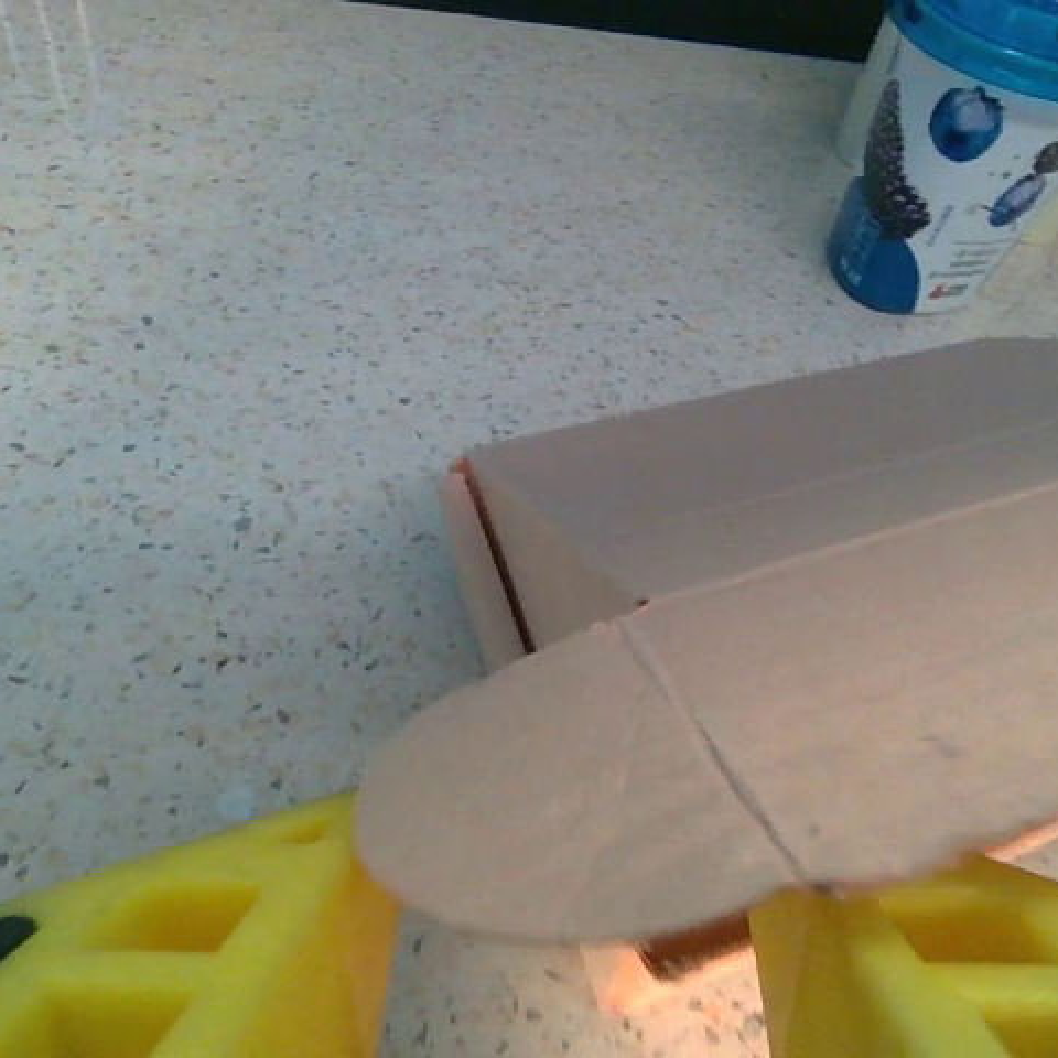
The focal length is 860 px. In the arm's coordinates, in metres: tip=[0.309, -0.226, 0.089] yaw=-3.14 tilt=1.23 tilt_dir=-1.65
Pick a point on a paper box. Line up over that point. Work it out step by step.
Paper box: pixel (862, 627)
Going straight down, the gripper lands at: (573, 843)
Error right in the image ≈ 0.022 m
Error up in the image ≈ 0.012 m
Image right, in the arm's axes = (cos(yaw), sin(yaw)) = (cos(-3.14), sin(-3.14)) = (-1.000, -0.002)
Image up, in the arm's axes = (-sin(yaw), cos(yaw)) = (0.002, -1.000)
Move = error right * image right + error up * image up = 0.022 * (-1.000, -0.002) + 0.012 * (0.002, -1.000) = (-0.022, -0.012) m
Goal = tip + move = (0.309, -0.226) + (-0.022, -0.012) = (0.287, -0.238) m
Length of the move = sqrt((-0.022)^2 + (-0.012)^2) = 0.025 m
Lined up already (within 0.02 m)? 0.025 >= 0.02, so no
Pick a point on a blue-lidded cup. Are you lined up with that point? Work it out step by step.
Blue-lidded cup: pixel (999, 89)
Going straight down, the gripper lands at: (573, 843)
Error right in the image ≈ 0.128 m
Error up in the image ≈ 0.241 m
Image right, in the arm's axes = (cos(yaw), sin(yaw)) = (cos(-3.14), sin(-3.14)) = (-1.000, -0.002)
Image up, in the arm's axes = (-sin(yaw), cos(yaw)) = (0.002, -1.000)
Move = error right * image right + error up * image up = 0.128 * (-1.000, -0.002) + 0.241 * (0.002, -1.000) = (-0.128, -0.241) m
Goal = tip + move = (0.309, -0.226) + (-0.128, -0.241) = (0.181, -0.467) m
Length of the move = sqrt((-0.128)^2 + (-0.241)^2) = 0.273 m
Lined up (within 0.02 m)? 0.273 >= 0.02, so no
